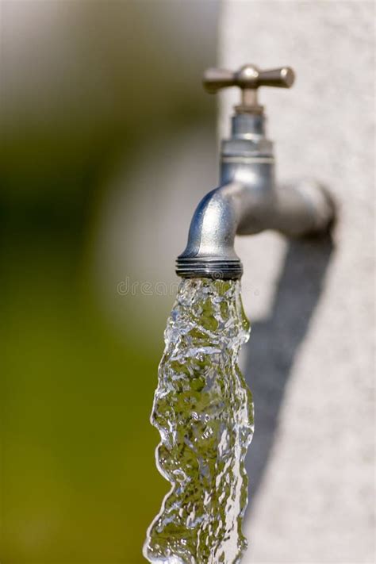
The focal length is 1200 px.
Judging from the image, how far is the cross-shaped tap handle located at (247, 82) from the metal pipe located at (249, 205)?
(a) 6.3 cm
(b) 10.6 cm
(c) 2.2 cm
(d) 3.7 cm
(a) 6.3 cm
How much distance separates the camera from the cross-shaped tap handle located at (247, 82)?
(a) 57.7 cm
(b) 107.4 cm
(a) 57.7 cm
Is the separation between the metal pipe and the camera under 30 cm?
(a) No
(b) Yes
(a) No
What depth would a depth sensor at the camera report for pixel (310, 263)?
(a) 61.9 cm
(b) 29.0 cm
(a) 61.9 cm
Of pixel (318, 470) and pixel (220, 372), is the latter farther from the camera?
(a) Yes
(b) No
(b) No
